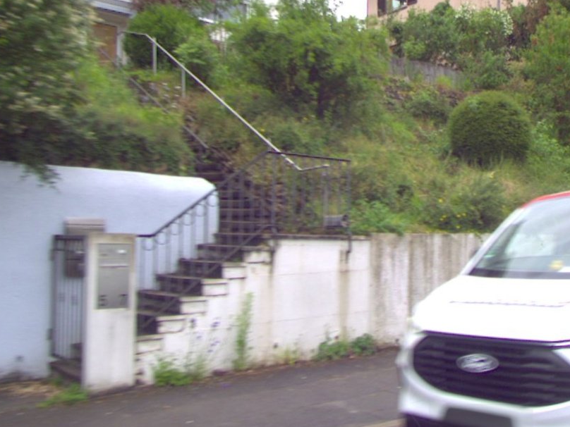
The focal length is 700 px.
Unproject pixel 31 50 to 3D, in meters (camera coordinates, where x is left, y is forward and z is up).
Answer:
(2.35, 6.71, 1.46)

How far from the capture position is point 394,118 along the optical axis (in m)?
13.9

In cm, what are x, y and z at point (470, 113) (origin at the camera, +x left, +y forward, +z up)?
(-332, 1234, 172)

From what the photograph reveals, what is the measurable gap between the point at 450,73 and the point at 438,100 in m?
3.00

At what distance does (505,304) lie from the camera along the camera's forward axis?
13.9 ft

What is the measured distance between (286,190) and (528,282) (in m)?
3.88

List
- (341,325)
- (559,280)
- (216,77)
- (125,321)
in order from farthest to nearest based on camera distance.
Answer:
1. (216,77)
2. (341,325)
3. (125,321)
4. (559,280)

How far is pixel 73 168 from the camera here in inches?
310

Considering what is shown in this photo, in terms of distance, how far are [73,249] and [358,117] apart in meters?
6.72

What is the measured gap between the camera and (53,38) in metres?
6.66

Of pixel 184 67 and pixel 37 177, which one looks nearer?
pixel 37 177

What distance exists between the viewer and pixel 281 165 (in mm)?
9744

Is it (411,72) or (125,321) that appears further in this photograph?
(411,72)

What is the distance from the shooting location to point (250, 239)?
7.83 metres

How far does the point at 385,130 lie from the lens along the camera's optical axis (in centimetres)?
1272

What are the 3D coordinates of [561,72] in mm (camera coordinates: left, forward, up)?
(-6407, 15831, 3148)

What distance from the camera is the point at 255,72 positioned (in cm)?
1376

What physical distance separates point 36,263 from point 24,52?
2112 millimetres

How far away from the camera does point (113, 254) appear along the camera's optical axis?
6.75 meters

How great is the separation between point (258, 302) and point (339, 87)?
4.60m

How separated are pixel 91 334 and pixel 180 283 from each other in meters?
1.45

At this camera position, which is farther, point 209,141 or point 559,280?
point 209,141

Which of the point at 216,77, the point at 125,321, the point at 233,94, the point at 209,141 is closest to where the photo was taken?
the point at 125,321
